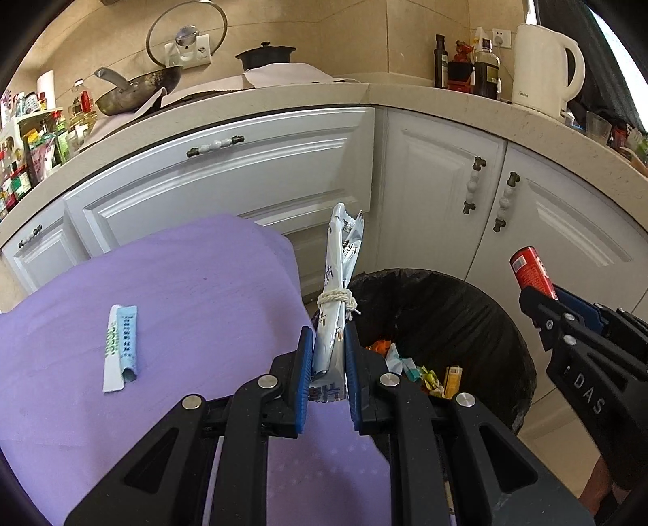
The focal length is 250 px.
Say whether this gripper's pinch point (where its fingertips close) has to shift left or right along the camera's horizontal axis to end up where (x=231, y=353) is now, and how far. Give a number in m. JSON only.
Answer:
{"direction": "left", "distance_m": 0.068}

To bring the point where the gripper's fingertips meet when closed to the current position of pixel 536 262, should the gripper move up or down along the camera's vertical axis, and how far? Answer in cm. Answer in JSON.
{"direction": "up", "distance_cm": 4.1}

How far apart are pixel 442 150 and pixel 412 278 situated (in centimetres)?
30.8

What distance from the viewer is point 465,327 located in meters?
0.304

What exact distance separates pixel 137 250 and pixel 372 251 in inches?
28.21

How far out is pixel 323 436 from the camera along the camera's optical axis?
0.118 metres

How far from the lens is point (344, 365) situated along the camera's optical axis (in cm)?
10.7

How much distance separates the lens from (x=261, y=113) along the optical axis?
44.7 centimetres

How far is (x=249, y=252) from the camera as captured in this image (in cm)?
25.5

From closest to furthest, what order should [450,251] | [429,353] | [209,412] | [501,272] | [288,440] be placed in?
[209,412] → [288,440] → [429,353] → [501,272] → [450,251]

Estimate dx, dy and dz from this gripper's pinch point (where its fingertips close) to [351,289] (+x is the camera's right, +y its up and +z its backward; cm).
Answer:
(3.1, 1.3, -18.9)

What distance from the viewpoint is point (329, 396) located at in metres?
0.105

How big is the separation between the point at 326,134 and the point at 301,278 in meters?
0.489

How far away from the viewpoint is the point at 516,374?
0.215 m

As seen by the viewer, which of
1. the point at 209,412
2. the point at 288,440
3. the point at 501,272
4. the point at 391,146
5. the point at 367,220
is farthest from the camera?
the point at 367,220

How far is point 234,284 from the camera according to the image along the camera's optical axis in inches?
8.47

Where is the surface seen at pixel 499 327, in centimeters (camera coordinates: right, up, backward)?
(22.7, -7.3, -26.4)

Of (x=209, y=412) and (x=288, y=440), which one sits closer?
(x=209, y=412)

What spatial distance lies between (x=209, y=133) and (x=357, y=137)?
0.351 m

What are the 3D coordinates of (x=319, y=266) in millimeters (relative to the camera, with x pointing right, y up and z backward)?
(-27, 20, -856)

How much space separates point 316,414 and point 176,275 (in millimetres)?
199

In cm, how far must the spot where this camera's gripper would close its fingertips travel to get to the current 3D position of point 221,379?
8.2

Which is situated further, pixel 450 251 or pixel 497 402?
pixel 450 251

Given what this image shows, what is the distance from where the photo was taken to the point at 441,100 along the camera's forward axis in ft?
1.150

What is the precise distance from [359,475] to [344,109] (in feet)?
2.063

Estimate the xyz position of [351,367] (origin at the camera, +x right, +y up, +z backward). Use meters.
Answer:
(0.009, -0.034, -0.085)

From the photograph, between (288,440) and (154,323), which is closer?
(288,440)
